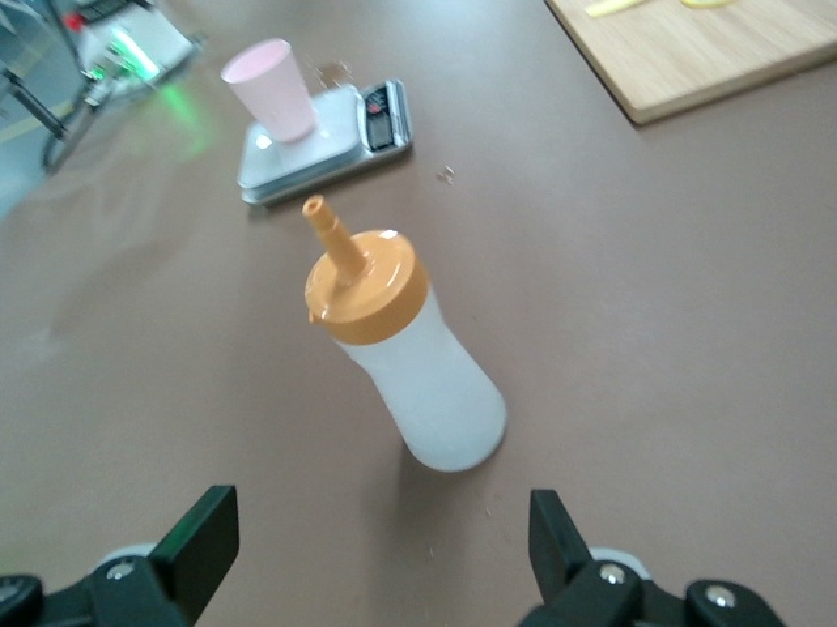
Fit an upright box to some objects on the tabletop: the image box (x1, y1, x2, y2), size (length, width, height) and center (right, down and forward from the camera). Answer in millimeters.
- white squeeze bottle: [302, 196, 506, 472], [53, 51, 186], [2, 27, 262] mm

